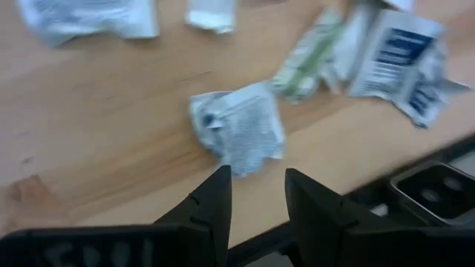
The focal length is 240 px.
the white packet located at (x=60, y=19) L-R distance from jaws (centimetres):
9 to the left
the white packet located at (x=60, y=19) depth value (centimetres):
10
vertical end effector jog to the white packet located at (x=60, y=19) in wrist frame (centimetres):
7 up
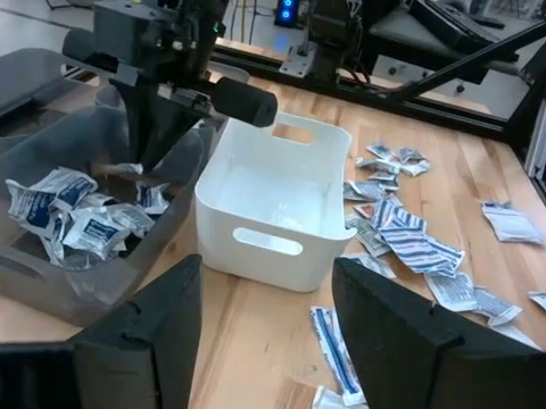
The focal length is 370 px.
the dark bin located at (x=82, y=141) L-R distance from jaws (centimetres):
18 to the left
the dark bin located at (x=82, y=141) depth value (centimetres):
39
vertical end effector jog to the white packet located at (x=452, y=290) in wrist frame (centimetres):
15 down
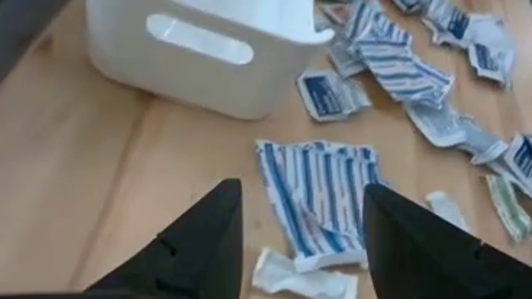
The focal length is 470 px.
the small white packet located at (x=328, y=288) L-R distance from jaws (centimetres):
2 to the right
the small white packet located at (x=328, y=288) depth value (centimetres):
25
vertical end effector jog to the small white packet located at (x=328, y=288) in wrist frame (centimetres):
12 down
